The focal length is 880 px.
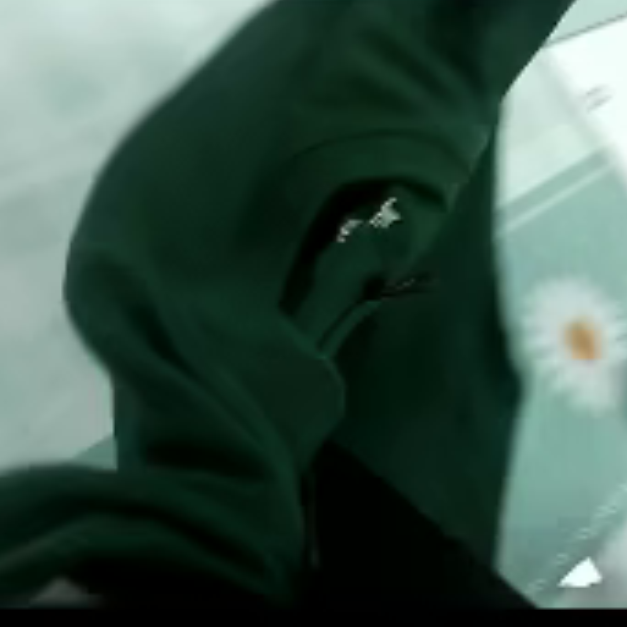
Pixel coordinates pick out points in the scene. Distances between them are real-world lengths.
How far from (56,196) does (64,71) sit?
3.61 inches

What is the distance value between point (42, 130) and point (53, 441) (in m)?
0.20

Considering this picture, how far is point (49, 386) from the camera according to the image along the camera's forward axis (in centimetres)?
49.8

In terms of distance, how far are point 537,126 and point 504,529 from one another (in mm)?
378

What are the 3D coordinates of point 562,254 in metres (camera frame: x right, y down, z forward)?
(0.217, -0.051, 0.770)

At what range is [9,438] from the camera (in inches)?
18.77

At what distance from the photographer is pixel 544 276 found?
29.48 inches

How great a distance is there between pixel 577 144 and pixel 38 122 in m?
0.51

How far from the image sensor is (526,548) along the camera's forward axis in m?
0.63

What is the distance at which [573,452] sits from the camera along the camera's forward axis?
0.69m

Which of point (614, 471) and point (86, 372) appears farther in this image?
point (614, 471)

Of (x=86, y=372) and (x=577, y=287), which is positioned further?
(x=577, y=287)

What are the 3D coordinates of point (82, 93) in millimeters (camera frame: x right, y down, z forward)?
(-152, -145, 575)

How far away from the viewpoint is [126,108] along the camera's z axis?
588 mm

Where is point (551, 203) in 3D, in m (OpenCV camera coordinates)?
(0.211, -0.098, 0.785)

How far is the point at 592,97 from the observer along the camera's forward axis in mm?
868

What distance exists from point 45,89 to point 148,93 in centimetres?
7.2

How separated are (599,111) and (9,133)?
0.58 metres

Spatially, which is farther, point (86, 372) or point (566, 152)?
point (566, 152)

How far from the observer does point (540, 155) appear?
2.621ft

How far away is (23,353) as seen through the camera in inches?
19.60
